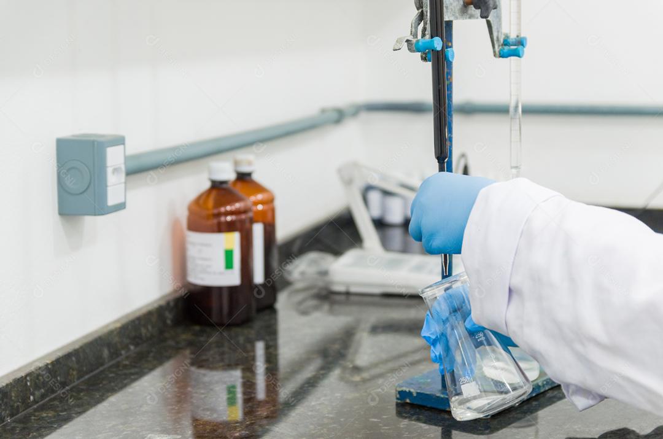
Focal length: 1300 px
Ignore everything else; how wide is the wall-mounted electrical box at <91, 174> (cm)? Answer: 8.0 centimetres.
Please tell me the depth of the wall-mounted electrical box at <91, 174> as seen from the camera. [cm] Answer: 154.5 centimetres.
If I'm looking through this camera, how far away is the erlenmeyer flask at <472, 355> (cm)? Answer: 139.6 centimetres.
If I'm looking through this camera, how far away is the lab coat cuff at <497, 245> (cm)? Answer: 124.1 centimetres.
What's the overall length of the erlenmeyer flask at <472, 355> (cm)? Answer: 15.2 centimetres.
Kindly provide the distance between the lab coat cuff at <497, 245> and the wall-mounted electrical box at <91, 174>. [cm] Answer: 54.3 centimetres.
